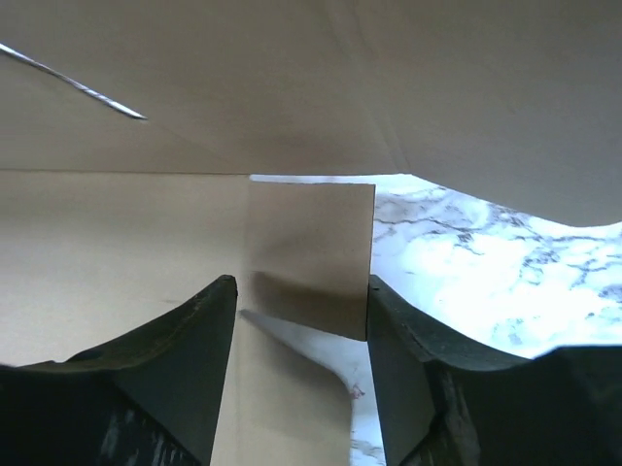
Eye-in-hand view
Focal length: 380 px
> How far away from the viewer does the spot at [425, 327] sit?
a) 15.5 cm
b) 26.1 cm
c) 44.0 cm
d) 9.2 cm
d
> Find the depth of the spot at [369, 388].
a) 35.9 cm
b) 65.7 cm
c) 19.6 cm
d) 120.4 cm
c
> Which is nearer to us in this shot, the spot at [187, 387] or the spot at [603, 267]?
a) the spot at [187, 387]
b) the spot at [603, 267]
a
> When you look at this picture and think about how far things are from the camera, which would you say is nearer, the spot at [433, 173] or the spot at [225, 233]?
a) the spot at [225, 233]
b) the spot at [433, 173]
b
> Tell me the distance from the camera to the spot at [344, 197].
a) 12.0 cm
b) 36.8 cm
c) 17.4 cm
d) 25.3 cm
c
> Between the spot at [603, 267] and the spot at [369, 388], what's the distance?
a) 20.0 cm
b) 12.2 cm
c) 7.5 cm
b
> Tell me how far it is between the spot at [433, 173] and the spot at [344, 197].
a) 0.9 cm
b) 8.6 cm
c) 4.0 cm
d) 1.9 cm
c
